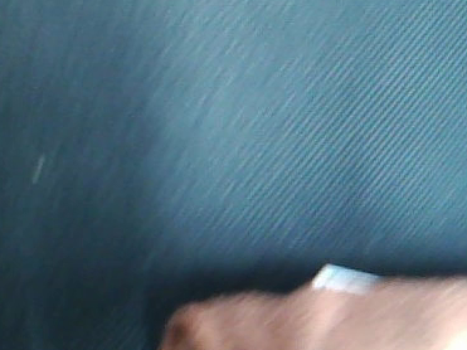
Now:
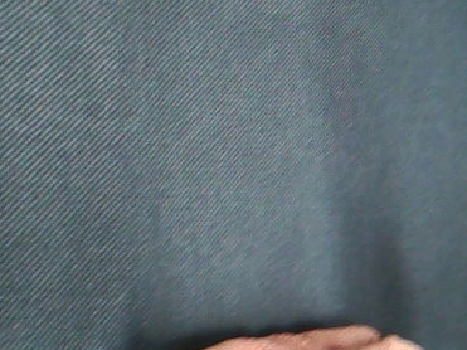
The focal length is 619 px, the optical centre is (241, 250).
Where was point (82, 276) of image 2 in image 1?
out of view
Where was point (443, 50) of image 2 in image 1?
out of view
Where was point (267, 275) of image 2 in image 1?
out of view
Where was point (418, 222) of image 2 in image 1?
out of view
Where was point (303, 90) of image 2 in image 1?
out of view
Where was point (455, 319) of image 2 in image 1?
out of view
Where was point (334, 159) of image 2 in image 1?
out of view
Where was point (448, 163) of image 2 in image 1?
out of view
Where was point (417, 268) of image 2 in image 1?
out of view
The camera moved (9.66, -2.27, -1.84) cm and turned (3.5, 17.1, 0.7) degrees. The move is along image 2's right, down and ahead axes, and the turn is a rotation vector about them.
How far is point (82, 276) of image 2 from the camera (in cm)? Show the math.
Match in image 1: out of view, so can't triangulate
Depth by eye ≈ 23.5 cm
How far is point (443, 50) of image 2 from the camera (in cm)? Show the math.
Match in image 1: out of view, so can't triangulate
Depth by eye ≈ 39.7 cm
